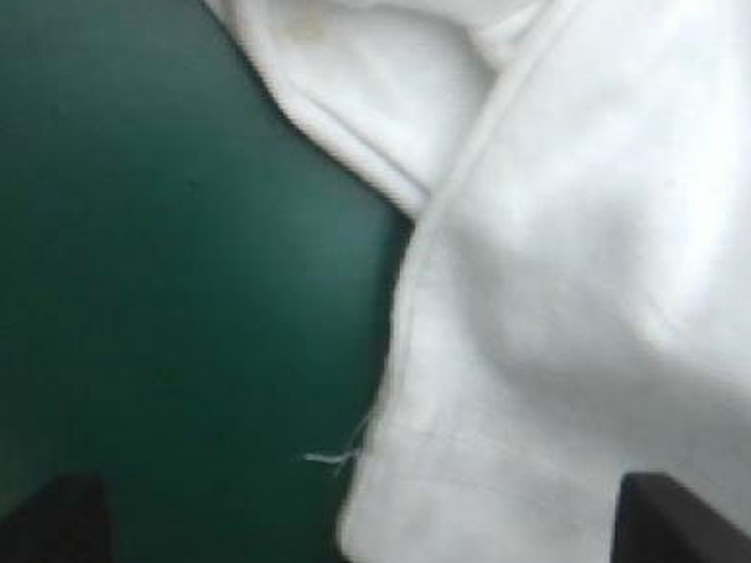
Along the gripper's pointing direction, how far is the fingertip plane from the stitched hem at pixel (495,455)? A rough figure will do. 0.03 m
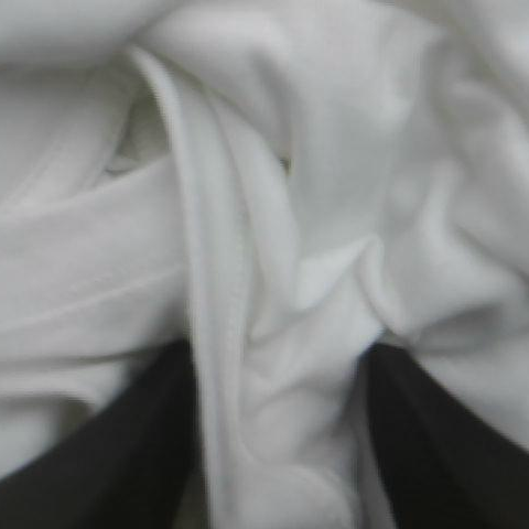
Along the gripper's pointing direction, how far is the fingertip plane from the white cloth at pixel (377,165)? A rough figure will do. 0.01 m
